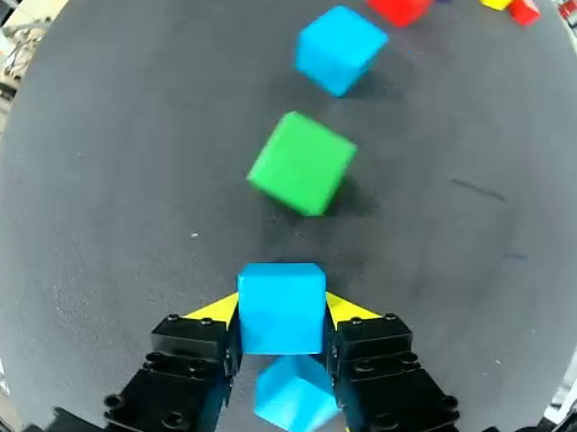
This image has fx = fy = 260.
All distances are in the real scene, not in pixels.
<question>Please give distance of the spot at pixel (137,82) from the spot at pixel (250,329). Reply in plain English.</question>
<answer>Looks like 14.2cm.</answer>
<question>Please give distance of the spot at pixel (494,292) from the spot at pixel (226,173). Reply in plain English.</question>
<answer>Looks like 18.1cm.</answer>
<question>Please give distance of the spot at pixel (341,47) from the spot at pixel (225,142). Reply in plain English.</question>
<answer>Looks like 7.0cm.</answer>
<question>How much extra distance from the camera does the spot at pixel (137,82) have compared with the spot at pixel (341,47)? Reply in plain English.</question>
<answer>2.4cm farther.</answer>
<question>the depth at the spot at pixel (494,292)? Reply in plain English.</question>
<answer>The camera is 13.0cm from the spot at pixel (494,292).</answer>
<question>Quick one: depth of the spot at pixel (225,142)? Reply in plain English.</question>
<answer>Somewhere near 12.2cm.</answer>
